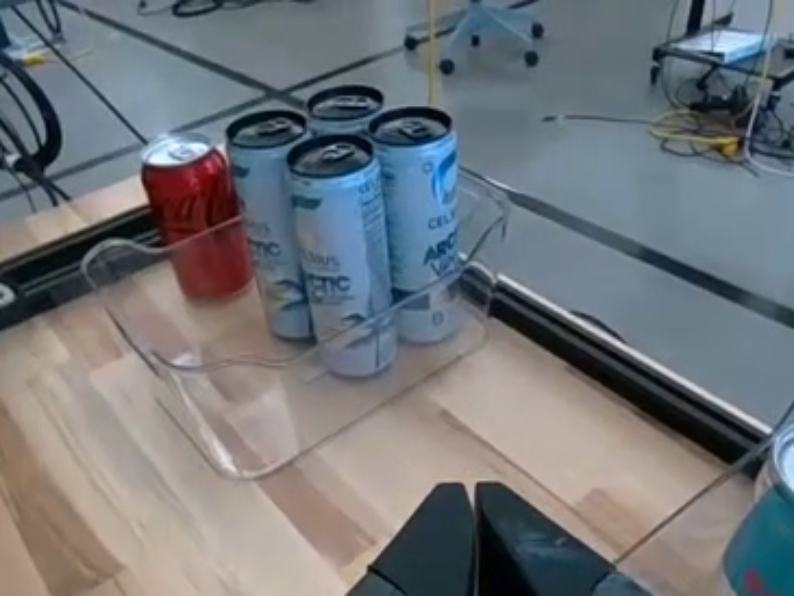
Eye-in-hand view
1. Given the silver-and-blue soda can at (412, 131), is the silver-blue can at (262, 135) left or right of it in the image?
Left
2. If the robot picked up the red can at (188, 185), would it need to carry it left or right to reach the silver-and-blue soda can at (412, 131)?
Right
3. Is the gripper opening of 7 centimetres too narrow to fit around the silver-and-blue soda can at (412, 131)? Reply YES or NO.
NO
